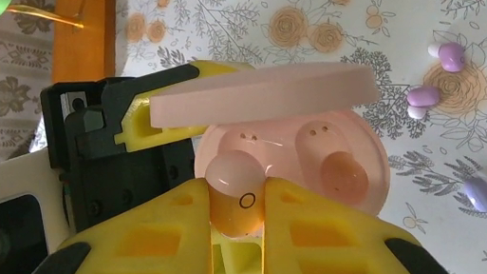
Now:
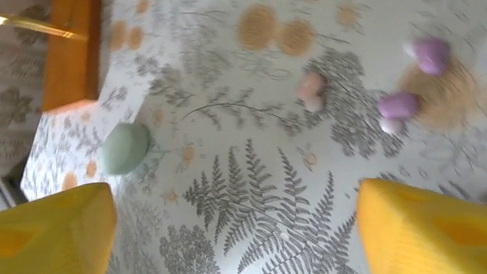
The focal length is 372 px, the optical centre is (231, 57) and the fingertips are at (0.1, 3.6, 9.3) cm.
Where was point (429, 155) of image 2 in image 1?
[448, 136]
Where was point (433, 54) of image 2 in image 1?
[454, 56]
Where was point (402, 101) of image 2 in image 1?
[428, 93]
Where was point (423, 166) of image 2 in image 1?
[443, 144]
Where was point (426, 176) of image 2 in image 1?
[445, 152]
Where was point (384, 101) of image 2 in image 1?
[412, 93]
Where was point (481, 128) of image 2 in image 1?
out of view
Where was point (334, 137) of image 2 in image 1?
[365, 122]
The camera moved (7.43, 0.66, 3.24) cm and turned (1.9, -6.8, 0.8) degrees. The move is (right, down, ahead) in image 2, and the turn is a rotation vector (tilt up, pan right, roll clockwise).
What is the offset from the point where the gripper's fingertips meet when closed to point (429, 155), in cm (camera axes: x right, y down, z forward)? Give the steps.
Match in image 1: (448, 136)
Lens distortion: small
With the camera's turn undone = (448, 136) rotated by (-1.9, 6.8, -0.8) degrees = (515, 152)
Parallax in x = 515 - 429 = 86 px
Pixels from centre = 515 - 231 = 284 px
Depth = (focal length × move right - pixels from centre × move ahead) / parallax = (372 × 7.43 - 284 × 3.24) / 86 = (2763.96 - 920.16) / 86 = 1843.8 / 86 = 21.4 cm
Right of the camera = (x - centre x) × depth / focal length = (429 - 231) × 21.4 / 372 = 11.4 cm
Down from the camera = (y - centre y) × depth / focal length = (155 - 57) × 21.4 / 372 = 5.6 cm
Offset = (right, down, depth) - fingertips = (11.4, 5.6, 21.4) - (0.1, 3.6, 9.3) = (11.3, 2.0, 12.1) cm
Between the fingers? no
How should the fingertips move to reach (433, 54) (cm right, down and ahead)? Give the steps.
Match in image 1: (454, 56)
Lens distortion: small
With the camera's turn undone = (454, 56) rotated by (-1.9, 6.8, -0.8) degrees = (519, 65)
Parallax in x = 519 - 433 = 86 px
Pixels from centre = 519 - 231 = 288 px
Depth = (focal length × move right - pixels from centre × move ahead) / parallax = (372 × 7.43 - 288 × 3.24) / 86 = (2763.96 - 933.12) / 86 = 1830.84 / 86 = 21.3 cm
Right of the camera = (x - centre x) × depth / focal length = (433 - 231) × 21.3 / 372 = 11.6 cm
Down from the camera = (y - centre y) × depth / focal length = (54 - 57) × 21.3 / 372 = -0.2 cm
Offset = (right, down, depth) - fingertips = (11.6, -0.2, 21.3) - (0.1, 3.6, 9.3) = (11.5, -3.8, 12.0) cm
Between the fingers? no
